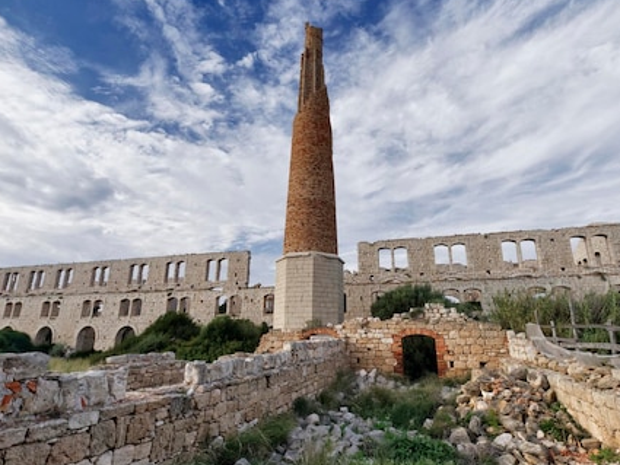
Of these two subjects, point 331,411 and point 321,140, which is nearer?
point 331,411

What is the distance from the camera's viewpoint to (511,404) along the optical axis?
6.13 meters

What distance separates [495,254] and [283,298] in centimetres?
1636

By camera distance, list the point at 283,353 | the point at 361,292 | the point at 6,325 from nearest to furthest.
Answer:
the point at 283,353 < the point at 361,292 < the point at 6,325

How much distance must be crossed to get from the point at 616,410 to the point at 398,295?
605 inches

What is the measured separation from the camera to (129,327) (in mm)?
30544

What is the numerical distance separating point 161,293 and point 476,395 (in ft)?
90.5

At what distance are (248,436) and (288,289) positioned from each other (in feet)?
29.8

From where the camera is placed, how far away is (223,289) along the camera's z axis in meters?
29.5

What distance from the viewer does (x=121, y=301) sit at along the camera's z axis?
3127cm

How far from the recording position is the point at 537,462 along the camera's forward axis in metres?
4.44

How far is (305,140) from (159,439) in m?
13.2

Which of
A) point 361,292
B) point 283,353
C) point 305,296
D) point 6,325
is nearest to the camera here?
point 283,353

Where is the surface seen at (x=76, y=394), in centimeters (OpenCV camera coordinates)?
(-201, 140, 330)

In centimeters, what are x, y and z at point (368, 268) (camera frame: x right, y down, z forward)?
(403, 255, 2611)

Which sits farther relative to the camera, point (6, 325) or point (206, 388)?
point (6, 325)

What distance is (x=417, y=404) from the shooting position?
24.1 feet

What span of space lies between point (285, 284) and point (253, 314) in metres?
14.7

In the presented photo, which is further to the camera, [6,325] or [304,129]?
[6,325]

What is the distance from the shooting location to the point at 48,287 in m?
34.3

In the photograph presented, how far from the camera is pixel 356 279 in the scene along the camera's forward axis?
84.8ft

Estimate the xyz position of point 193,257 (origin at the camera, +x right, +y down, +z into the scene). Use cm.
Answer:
(-951, 207, 3122)

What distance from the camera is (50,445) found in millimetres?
2936
